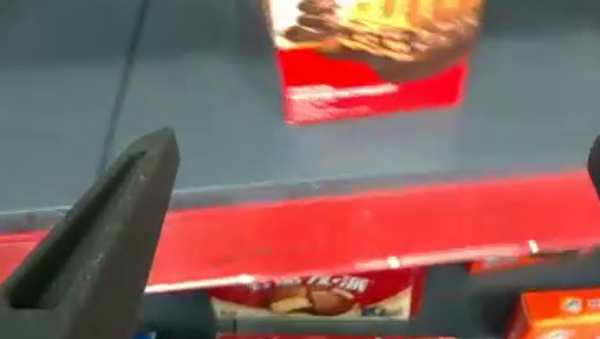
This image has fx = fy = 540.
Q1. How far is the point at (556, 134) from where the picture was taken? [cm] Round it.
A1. Around 27 centimeters

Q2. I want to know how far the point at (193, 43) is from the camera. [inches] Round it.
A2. Around 14 inches

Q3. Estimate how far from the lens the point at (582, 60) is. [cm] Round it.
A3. Around 31 centimeters

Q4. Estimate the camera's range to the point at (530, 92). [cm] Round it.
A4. Around 29 centimeters

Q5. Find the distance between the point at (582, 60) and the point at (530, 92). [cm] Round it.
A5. Around 5 centimeters

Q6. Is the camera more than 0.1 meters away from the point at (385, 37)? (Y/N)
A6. Y

